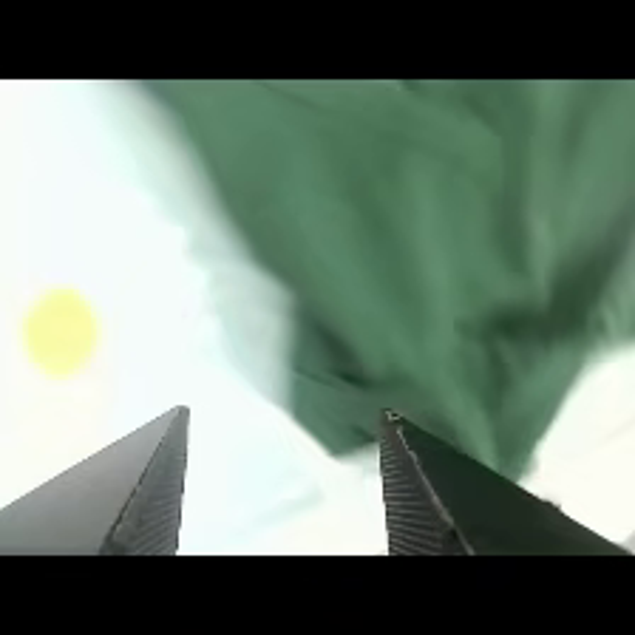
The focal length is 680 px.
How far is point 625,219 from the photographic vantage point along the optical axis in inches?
17.33

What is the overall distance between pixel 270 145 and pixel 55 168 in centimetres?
8.8

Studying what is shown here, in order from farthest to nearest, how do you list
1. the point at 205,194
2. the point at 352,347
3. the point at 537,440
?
the point at 537,440 → the point at 352,347 → the point at 205,194

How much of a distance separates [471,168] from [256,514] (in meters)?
0.20

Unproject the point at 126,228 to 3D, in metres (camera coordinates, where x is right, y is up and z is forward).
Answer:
(-0.063, 0.038, 0.255)

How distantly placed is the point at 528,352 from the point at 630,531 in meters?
0.28

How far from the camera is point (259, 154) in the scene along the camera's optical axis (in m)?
0.28

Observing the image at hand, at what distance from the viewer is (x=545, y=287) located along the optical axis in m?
0.41

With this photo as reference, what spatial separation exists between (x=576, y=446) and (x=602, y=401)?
0.04m

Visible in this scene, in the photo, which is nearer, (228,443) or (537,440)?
(228,443)

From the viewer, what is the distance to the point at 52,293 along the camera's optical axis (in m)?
0.25

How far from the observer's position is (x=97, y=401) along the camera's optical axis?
269 mm

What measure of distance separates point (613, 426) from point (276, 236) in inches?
13.95

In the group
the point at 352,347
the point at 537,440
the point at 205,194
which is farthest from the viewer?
the point at 537,440

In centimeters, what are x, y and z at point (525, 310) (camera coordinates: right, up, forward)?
(13.9, 1.1, 41.0)

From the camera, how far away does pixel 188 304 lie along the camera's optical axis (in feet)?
0.92

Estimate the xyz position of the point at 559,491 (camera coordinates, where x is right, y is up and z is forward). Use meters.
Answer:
(0.196, -0.121, 0.505)

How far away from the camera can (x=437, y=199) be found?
0.34 m

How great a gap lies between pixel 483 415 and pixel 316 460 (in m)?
0.13

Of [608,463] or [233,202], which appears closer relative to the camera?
[233,202]

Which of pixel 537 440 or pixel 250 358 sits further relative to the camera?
pixel 537 440

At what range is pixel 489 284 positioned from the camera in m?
0.38

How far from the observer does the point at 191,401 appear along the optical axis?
293 millimetres
